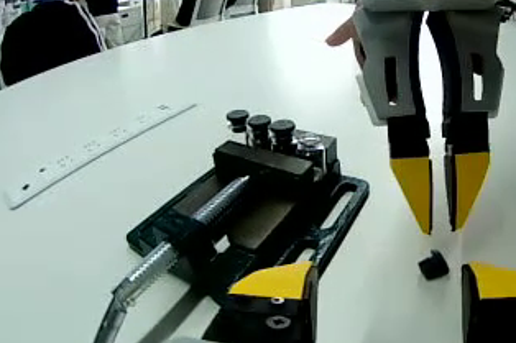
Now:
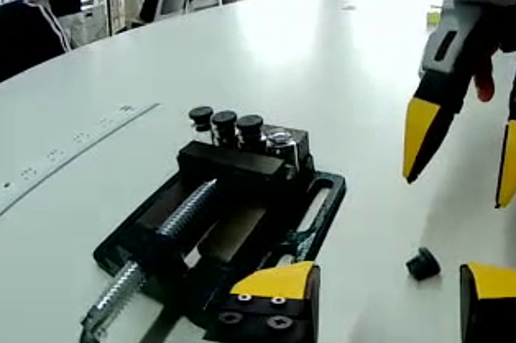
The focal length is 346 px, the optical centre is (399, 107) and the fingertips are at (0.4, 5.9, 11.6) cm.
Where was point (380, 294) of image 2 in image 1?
[393, 292]
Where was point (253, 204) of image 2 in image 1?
[281, 200]
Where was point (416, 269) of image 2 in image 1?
[427, 269]
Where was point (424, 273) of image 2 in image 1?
[434, 273]
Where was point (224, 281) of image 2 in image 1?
[247, 267]
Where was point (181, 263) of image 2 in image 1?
[211, 248]
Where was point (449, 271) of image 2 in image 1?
[454, 271]
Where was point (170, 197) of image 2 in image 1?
[204, 189]
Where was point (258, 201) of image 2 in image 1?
[286, 197]
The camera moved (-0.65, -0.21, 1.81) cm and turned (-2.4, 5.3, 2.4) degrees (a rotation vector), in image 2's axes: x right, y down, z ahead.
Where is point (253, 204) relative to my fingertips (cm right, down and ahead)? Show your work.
Match in image 1: (281, 200)
Lens distortion: too large to triangulate
Depth by eye ~ 19.2 cm
Right of the camera ~ -8.9 cm
Down from the camera ~ 5.9 cm
From the fingertips = (right, down, depth) - fingertips = (-8.9, 5.9, 19.2) - (0.4, 5.9, 11.6) = (-9.3, 0.0, 7.6) cm
Is that point where the fingertips would close? no
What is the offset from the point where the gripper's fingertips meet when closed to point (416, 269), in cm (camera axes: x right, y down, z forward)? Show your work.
Match in image 1: (427, 269)
Lens distortion: large, but it mostly cancels out here
Without the rotation = (427, 269) rotated by (2.4, -5.3, -2.4) degrees = (401, 250)
Shift in y = 250 - 269 = -19 px
Pixels from centre = 250 - 107 = 143 px
Depth = (focal length * move down - pixels from centre * move ahead) / shift = (346 * (-0.21) - 143 * 1.81) / (-19) = (-72.66 - 258.83) / (-19) = -331.49 / (-19) = 17.4 cm
Right of the camera ~ 0.9 cm
Down from the camera ~ 8.8 cm
From the fingertips = (right, down, depth) - fingertips = (0.9, 8.8, 17.4) - (0.4, 5.9, 11.6) = (0.5, 2.9, 5.8) cm
Is that point where the fingertips would close? no
